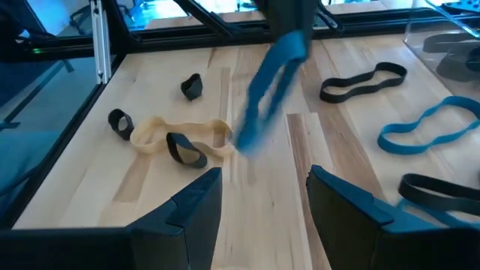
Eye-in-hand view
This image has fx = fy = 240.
What's the lateral misalignment of the black strip at (9, 218) relative to the jaws?
(1) 0.269 meters right
(2) 0.269 meters left
=> 2
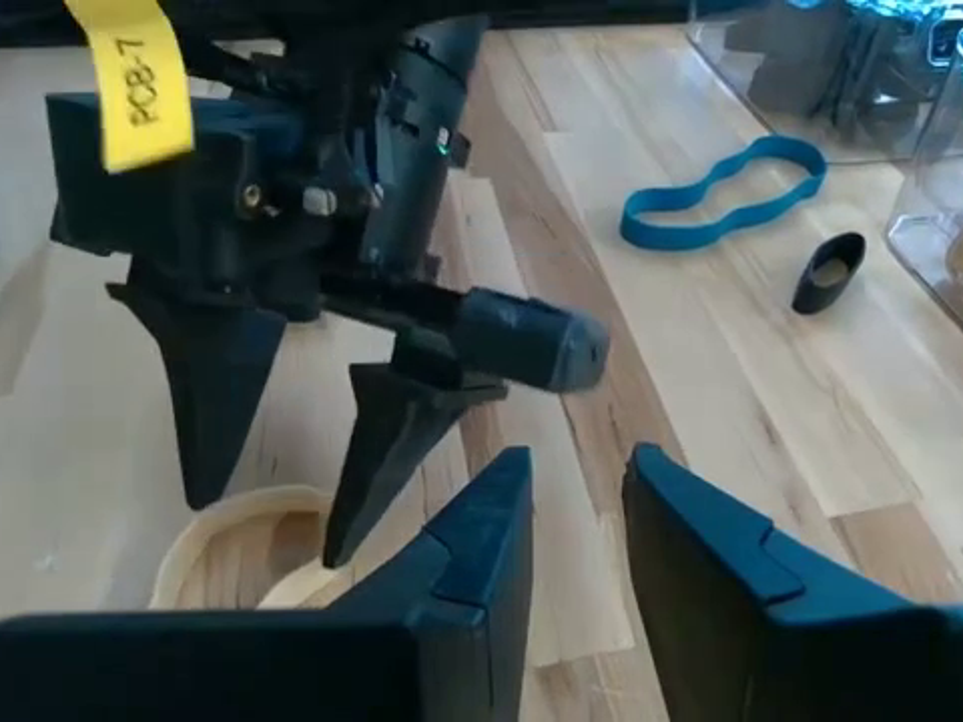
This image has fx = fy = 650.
What's the lateral misalignment of the yellow tag relative to the jaws?
(1) 0.089 meters left
(2) 0.089 meters right
=> 1
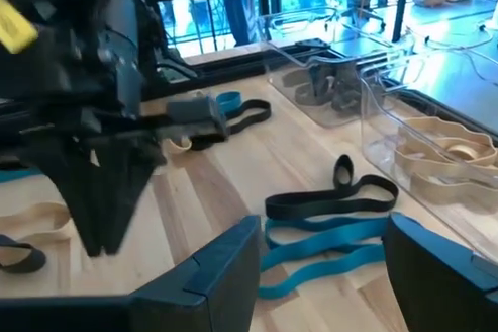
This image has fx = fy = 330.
What's the lateral misalignment of the yellow tag relative to the jaws?
(1) 0.152 meters right
(2) 0.152 meters left
=> 2
